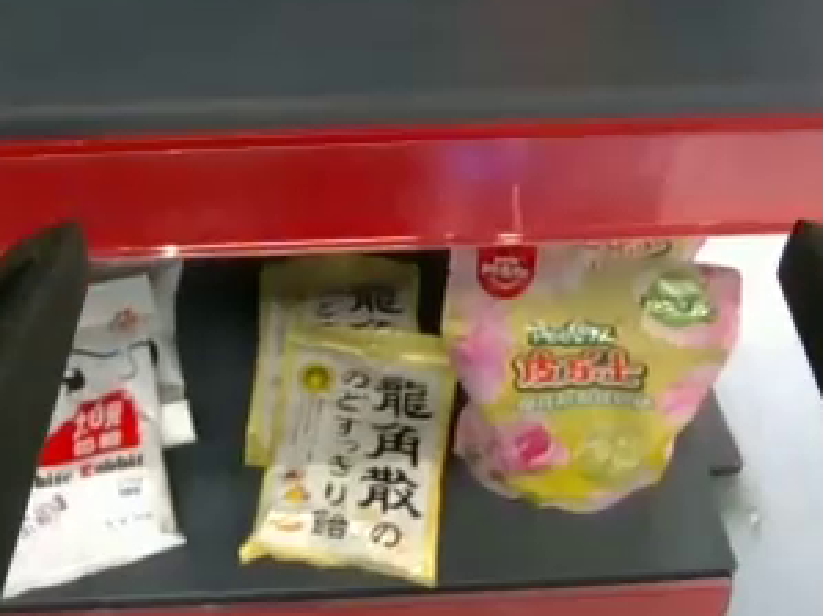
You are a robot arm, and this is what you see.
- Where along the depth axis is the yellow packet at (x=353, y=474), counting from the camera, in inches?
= 25.0
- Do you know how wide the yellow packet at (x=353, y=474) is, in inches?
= 4.6
